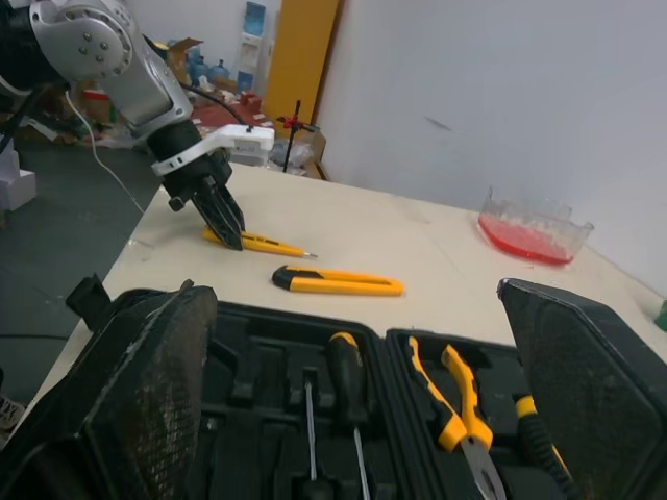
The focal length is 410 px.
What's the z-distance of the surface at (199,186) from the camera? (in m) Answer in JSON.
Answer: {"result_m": 0.409}
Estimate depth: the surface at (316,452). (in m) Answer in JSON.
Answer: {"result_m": 0.221}
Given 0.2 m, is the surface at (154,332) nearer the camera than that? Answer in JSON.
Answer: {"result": true}
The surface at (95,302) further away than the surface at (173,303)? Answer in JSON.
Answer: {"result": true}
